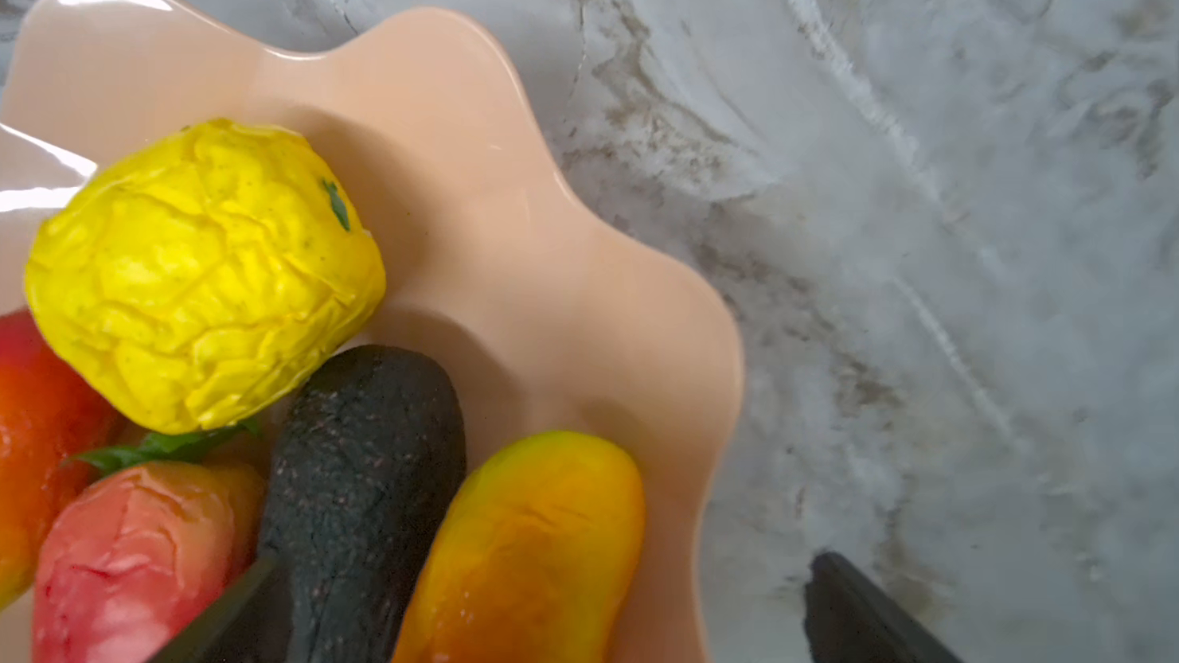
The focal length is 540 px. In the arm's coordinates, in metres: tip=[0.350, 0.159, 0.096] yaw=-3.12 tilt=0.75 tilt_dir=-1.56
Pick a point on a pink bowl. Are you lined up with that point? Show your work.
Pink bowl: at (501, 135)
Going straight down, the gripper lands at: (545, 563)
Error right in the picture ≈ -0.012 m
Error up in the picture ≈ 0.095 m
Picture right, in the arm's axes = (cos(yaw), sin(yaw)) = (cos(-3.12), sin(-3.12)) = (-1.000, -0.022)
Picture up, in the arm's axes = (-sin(yaw), cos(yaw)) = (0.022, -1.000)
Move = error right * picture right + error up * picture up = -0.012 * (-1.000, -0.022) + 0.095 * (0.022, -1.000) = (0.014, -0.095) m
New position = tip + move = (0.350, 0.159) + (0.014, -0.095) = (0.364, 0.064) m
Length of the move = sqrt(0.014^2 + (-0.095)^2) = 0.096 m
Lined up (within 0.02 m)? 0.096 >= 0.02, so no
